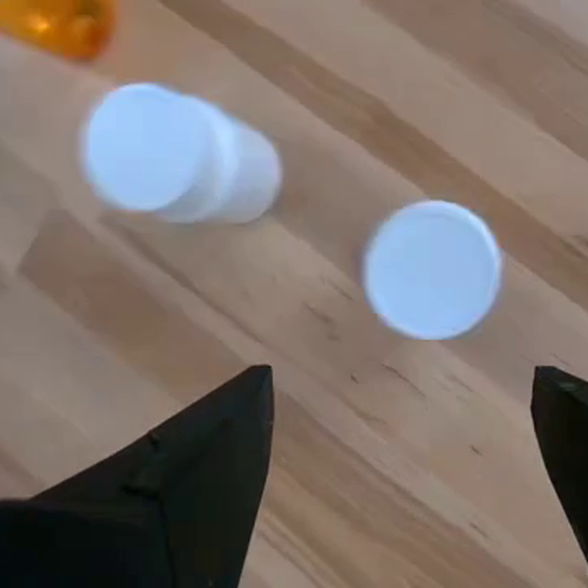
After a quarter turn to the left, which edge would the white bottle near column 178, row 164 be closer to, the top or bottom? bottom
Shifting the orange bottle near column 66, row 25 which way, left or right in the camera view, would widen the horizontal gap between it and the white bottle near column 178, row 164? left
Measuring each object's horizontal distance from the right edge of the image, which is closer, the white cap near column 433, row 263 or the orange bottle near column 66, row 25? the white cap
Turn the image a quarter turn anticlockwise: which of the white cap near column 433, row 263 or the white bottle near column 178, row 164 is then nearer the right-hand edge? the white cap
